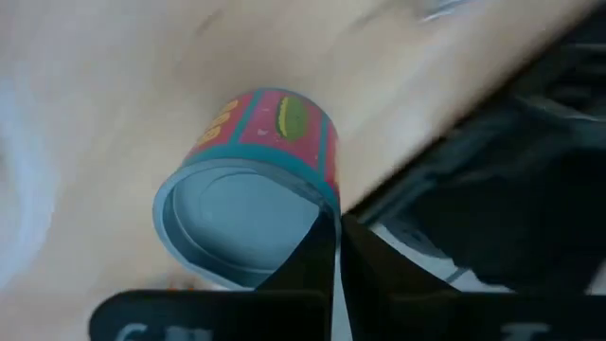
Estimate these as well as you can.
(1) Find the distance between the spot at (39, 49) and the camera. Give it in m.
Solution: 0.125 m
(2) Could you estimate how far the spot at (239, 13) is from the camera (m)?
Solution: 0.137 m
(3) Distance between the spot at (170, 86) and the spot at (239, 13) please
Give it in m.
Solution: 0.047 m
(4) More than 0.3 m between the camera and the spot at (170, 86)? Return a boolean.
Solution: false
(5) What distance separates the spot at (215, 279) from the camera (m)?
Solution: 0.120 m
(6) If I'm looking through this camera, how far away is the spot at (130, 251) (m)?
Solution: 0.191 m
